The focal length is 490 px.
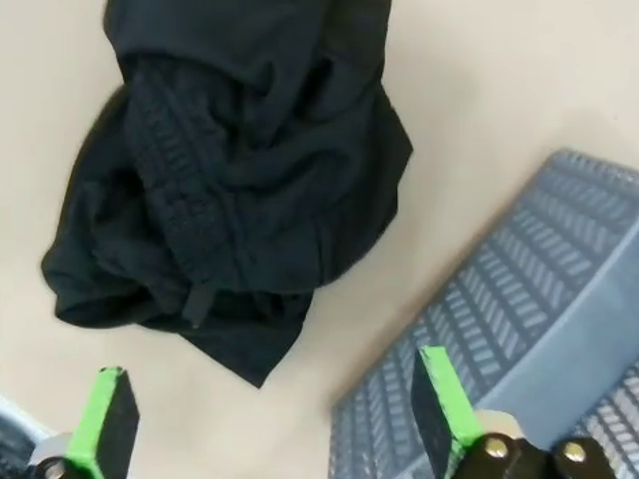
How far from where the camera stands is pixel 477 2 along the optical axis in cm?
27.4

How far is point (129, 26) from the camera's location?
0.661 feet

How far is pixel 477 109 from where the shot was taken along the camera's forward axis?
0.298 m

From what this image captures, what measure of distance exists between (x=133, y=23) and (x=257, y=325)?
20.1 centimetres

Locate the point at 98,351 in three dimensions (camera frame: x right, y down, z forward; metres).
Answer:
(-0.174, 0.089, 0.360)

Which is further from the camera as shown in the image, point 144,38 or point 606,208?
point 606,208

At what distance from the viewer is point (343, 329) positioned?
0.353 m

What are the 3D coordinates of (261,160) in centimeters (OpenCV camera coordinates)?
(-2.2, -3.1, 19.0)

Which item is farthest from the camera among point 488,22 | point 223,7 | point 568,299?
point 488,22

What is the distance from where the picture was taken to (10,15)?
26.7 centimetres

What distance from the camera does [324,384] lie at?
371mm

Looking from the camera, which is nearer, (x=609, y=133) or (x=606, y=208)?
(x=606, y=208)

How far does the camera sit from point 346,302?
0.345 m

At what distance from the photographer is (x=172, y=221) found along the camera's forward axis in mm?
197

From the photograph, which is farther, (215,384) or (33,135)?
(215,384)

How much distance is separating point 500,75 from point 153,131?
0.704 feet

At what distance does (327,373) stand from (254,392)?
0.195ft

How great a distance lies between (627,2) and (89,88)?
370 mm

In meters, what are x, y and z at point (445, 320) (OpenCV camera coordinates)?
(0.081, 0.052, 0.311)

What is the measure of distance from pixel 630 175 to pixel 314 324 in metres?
0.230

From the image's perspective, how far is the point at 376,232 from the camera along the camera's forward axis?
0.803ft

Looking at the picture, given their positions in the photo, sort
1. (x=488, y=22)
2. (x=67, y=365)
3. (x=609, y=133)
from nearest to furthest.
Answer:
(x=488, y=22)
(x=609, y=133)
(x=67, y=365)

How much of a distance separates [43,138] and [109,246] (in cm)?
13.9
